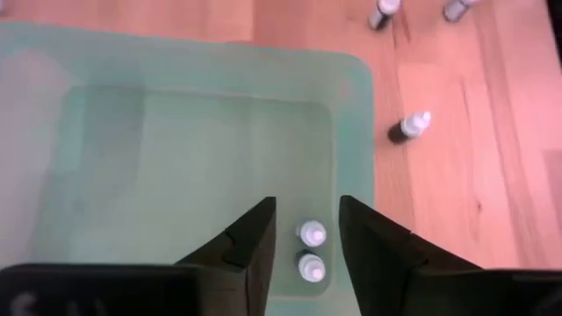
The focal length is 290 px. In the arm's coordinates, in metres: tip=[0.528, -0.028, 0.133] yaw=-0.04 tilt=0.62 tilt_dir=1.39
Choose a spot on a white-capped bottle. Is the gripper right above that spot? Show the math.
White-capped bottle: at (311, 231)
Going straight down, the gripper lands at: (281, 226)
Offset right in the picture ≈ 0.023 m
Offset up in the picture ≈ -0.004 m
Picture right, in the arm's axes = (cos(yaw), sin(yaw)) = (cos(-0.04), sin(-0.04)) = (0.999, -0.040)
Picture up, in the arm's axes = (-sin(yaw), cos(yaw)) = (0.040, 0.999)
Move = offset right * picture right + offset up * picture up = 0.023 * (0.999, -0.040) + (-0.004) * (0.040, 0.999) = (0.023, -0.005) m
Goal = tip + move = (0.528, -0.028) + (0.023, -0.005) = (0.551, -0.033) m
Length of the move = sqrt(0.023^2 + (-0.005)^2) = 0.024 m
Lined up (within 0.02 m)? 0.024 >= 0.02, so no
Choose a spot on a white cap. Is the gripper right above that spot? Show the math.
White cap: at (414, 124)
Going straight down, the gripper lands at: (281, 226)
Offset right in the picture ≈ 0.105 m
Offset up in the picture ≈ 0.078 m
Picture right, in the arm's axes = (cos(yaw), sin(yaw)) = (cos(-0.04), sin(-0.04)) = (0.999, -0.040)
Picture up, in the arm's axes = (-sin(yaw), cos(yaw)) = (0.040, 0.999)
Move = offset right * picture right + offset up * picture up = 0.105 * (0.999, -0.040) + 0.078 * (0.040, 0.999) = (0.108, 0.074) m
Goal = tip + move = (0.528, -0.028) + (0.108, 0.074) = (0.636, 0.046) m
Length of the move = sqrt(0.108^2 + 0.074^2) = 0.131 m
Lined up (within 0.02 m)? 0.131 >= 0.02, so no
